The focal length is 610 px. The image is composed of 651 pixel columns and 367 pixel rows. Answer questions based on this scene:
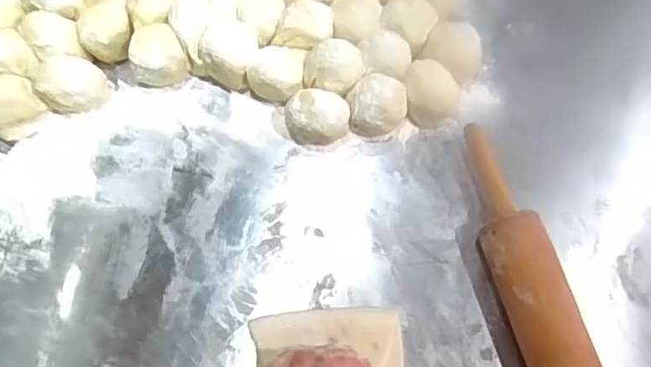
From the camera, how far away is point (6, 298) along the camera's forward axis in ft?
1.76

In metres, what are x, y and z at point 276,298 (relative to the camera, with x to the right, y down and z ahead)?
(-0.043, 0.101, 0.538)

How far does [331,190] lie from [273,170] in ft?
0.19

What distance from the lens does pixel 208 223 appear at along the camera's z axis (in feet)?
1.83

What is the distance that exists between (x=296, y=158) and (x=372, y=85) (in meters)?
0.10

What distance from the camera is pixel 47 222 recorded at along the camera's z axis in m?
0.56

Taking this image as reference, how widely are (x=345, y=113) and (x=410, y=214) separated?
111 millimetres

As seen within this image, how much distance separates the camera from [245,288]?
0.54m

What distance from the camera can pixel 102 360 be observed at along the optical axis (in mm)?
529

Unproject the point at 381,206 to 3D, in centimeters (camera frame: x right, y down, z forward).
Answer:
(5.1, 2.1, 56.8)

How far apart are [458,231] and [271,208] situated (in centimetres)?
17.2

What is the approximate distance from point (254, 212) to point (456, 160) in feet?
0.64

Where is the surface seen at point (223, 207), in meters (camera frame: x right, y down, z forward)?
(-0.094, 0.022, 0.562)

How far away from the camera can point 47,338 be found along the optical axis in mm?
534

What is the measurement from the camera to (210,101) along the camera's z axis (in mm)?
592

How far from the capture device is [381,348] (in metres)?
0.52

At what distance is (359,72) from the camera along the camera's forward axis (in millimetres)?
562

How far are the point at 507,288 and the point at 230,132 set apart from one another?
285 millimetres
